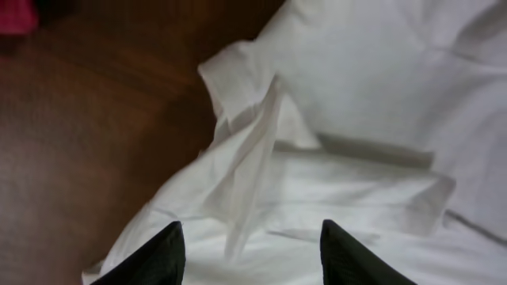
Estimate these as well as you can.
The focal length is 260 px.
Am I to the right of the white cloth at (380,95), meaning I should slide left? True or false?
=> false
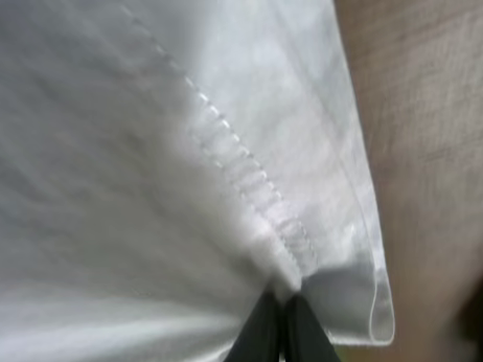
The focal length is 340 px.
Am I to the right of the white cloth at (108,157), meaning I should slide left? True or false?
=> true
